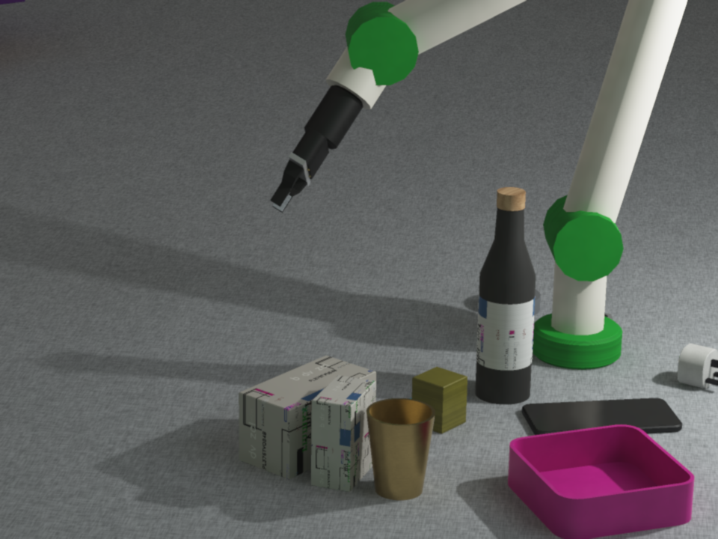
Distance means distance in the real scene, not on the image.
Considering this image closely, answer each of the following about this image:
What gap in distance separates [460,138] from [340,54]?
2.029 feet

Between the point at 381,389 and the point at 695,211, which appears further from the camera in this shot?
the point at 695,211

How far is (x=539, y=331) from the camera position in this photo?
7.248 feet

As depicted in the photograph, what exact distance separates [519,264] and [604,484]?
0.889 feet

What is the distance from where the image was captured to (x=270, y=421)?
190.5cm

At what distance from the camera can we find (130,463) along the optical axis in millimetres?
1939

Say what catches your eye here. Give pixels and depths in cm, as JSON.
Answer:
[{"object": "cup", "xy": [399, 445], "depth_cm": 184.3}, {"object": "bottle", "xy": [506, 308], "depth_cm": 205.8}]

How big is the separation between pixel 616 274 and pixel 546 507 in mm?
734

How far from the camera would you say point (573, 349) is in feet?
7.155

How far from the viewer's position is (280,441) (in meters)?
1.903

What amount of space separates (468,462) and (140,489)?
330 millimetres

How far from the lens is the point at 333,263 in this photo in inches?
99.32

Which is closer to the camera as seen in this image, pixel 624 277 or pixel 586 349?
pixel 586 349

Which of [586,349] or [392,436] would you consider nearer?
[392,436]

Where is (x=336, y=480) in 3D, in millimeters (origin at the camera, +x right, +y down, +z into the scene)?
(-21, 204, 1885)

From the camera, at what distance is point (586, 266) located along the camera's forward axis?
2.157m

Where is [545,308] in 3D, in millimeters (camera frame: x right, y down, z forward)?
(228, 48, 2377)

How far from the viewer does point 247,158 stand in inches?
117.45
